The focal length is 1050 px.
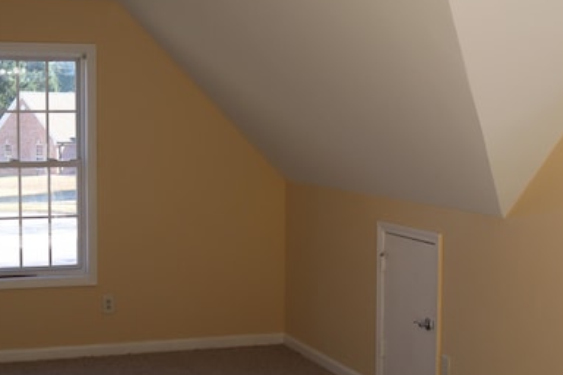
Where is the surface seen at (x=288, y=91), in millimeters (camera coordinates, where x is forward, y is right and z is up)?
(5501, 34, 502)

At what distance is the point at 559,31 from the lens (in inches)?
151

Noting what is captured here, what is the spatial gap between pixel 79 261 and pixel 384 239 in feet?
7.18

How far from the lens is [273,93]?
5700mm

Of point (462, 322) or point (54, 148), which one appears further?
point (54, 148)

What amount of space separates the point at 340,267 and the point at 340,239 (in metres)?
0.17

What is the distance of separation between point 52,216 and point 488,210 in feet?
10.3

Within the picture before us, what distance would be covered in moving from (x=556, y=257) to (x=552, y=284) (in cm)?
12

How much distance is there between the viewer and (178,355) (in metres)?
6.76

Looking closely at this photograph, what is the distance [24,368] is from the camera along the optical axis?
639 centimetres

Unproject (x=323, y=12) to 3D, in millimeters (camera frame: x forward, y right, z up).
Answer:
(4406, 174, 733)

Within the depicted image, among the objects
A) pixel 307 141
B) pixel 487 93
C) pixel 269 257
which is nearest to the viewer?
pixel 487 93

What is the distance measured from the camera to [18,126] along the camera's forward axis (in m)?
6.64

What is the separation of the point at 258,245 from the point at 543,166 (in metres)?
3.02

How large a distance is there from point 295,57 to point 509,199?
1.22 m

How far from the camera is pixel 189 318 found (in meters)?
6.96

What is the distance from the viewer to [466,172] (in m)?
4.60

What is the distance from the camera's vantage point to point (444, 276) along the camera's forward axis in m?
5.15

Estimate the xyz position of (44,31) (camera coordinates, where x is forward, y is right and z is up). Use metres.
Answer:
(6.52, -1.48, 0.98)

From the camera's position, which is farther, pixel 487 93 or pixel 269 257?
pixel 269 257

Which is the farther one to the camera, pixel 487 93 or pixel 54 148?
pixel 54 148

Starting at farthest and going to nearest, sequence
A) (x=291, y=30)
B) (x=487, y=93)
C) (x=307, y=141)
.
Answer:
(x=307, y=141) → (x=291, y=30) → (x=487, y=93)

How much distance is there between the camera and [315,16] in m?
4.49
